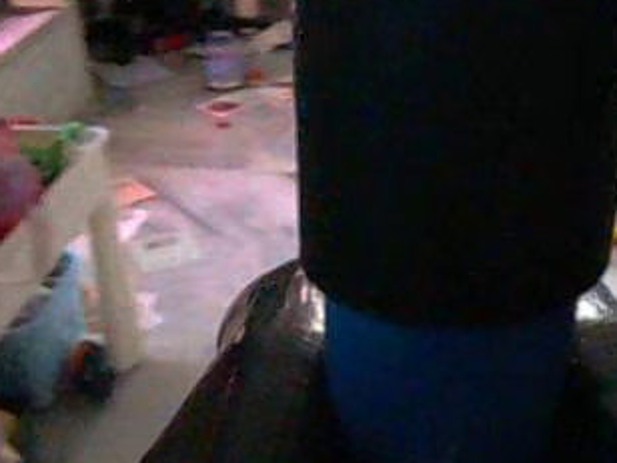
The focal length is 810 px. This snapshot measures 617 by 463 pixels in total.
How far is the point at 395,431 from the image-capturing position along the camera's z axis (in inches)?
2.47

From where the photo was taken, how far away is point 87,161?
110.5 cm

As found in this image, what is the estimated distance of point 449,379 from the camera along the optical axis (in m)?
0.059

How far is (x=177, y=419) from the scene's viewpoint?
0.067 m

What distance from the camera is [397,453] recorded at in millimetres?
64

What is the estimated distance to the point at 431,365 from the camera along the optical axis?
0.059m

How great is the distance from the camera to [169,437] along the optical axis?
6.5cm

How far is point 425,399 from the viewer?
2.38 inches

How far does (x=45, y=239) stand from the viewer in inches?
38.68
